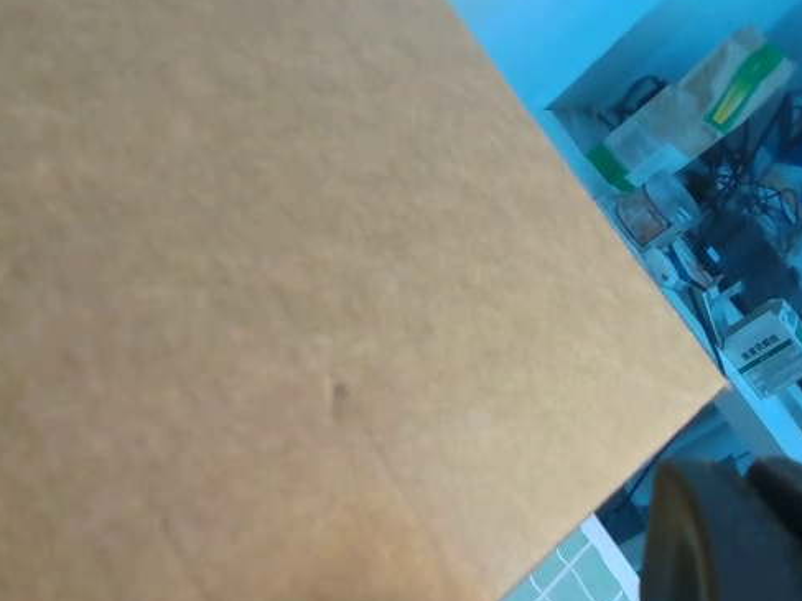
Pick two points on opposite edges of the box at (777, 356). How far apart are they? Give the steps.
Actual size ≈ 8.5 cm
Edge pixels: (749, 316), (795, 381)
Apparent size = √((795 − 749)² + (381 − 316)²) = 80 px
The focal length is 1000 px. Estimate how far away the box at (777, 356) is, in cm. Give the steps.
Depth = focal length × actual size ÷ apparent size = 1000 × 8.5 ÷ 80 = 106.2 cm
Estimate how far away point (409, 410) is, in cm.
11.7
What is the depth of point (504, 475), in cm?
12.3
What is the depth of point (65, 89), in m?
0.109
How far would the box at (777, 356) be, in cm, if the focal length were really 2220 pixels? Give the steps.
Depth = focal length × actual size ÷ apparent size = 2220 × 8.5 ÷ 80 = 235.9 cm
